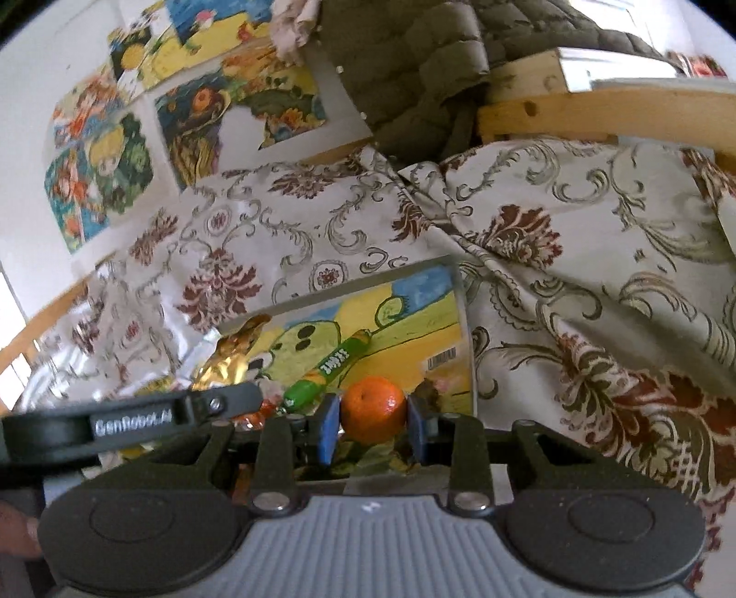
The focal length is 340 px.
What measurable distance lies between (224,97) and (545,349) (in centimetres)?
109.6

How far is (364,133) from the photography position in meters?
0.963

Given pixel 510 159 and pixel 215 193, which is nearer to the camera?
pixel 510 159

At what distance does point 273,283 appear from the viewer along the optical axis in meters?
0.522

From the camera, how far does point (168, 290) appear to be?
0.528 meters

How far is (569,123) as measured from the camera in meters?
0.320

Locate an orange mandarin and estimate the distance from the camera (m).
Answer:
(374, 408), 0.128 m

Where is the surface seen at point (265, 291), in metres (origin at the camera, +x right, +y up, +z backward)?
(-0.166, 0.043, -0.514)

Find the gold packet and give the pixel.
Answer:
[230,359]

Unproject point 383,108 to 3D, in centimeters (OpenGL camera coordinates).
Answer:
(2.5, 46.8, -65.4)

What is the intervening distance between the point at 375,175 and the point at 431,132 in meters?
0.146

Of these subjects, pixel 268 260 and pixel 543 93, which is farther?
pixel 268 260

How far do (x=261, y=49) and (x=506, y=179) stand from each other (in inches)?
36.40

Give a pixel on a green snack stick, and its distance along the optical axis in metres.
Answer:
(329, 370), 0.260 metres

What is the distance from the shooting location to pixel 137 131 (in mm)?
790

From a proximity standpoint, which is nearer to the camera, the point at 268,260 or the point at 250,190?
the point at 268,260

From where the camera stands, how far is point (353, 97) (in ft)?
2.264

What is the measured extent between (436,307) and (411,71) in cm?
52.5

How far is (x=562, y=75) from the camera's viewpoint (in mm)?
316

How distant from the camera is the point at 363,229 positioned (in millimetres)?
543
